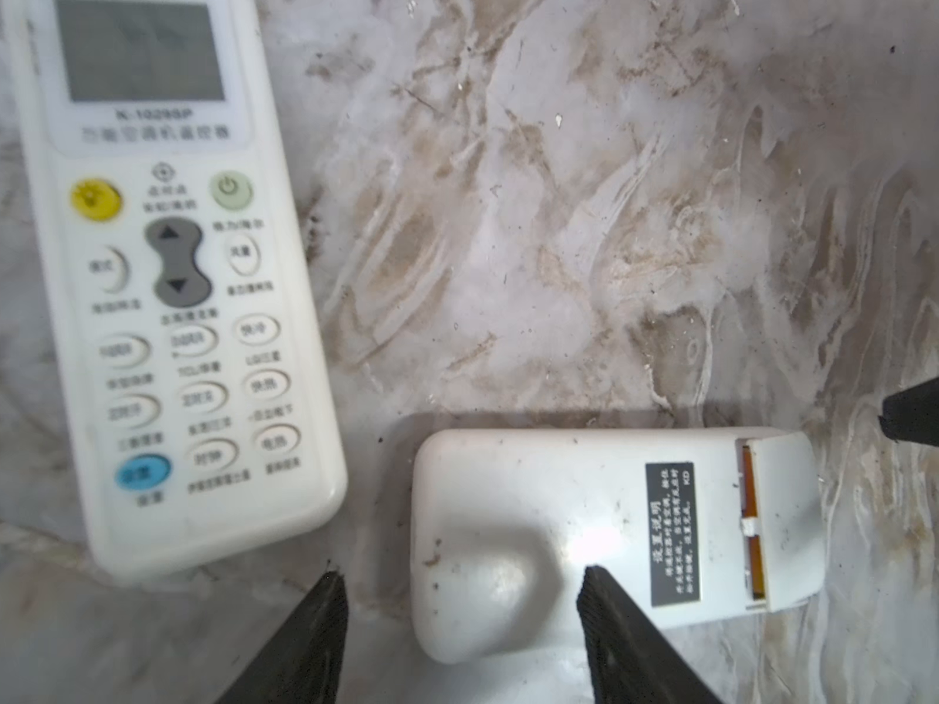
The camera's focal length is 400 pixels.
Image-frame direction for moving the black label into line with the gripper: left or right?
(1) right
(2) left
2
Should the black label go down or up in the frame in order to reach the green button?
(1) up
(2) down
1
Say whether the green button appears up or down from the white remote control in the image.
(1) up
(2) down
1
To get to the white remote control, must the black label move right or left in the picture?
(1) left
(2) right
1
Should the green button be slid right or left to be centred horizontally, assuming the camera doesn't move?
(1) right
(2) left
1
Picture the gripper moving 0.016 meters forward the way it points: would its fingertips end up past the black label?
(1) Yes
(2) No
2
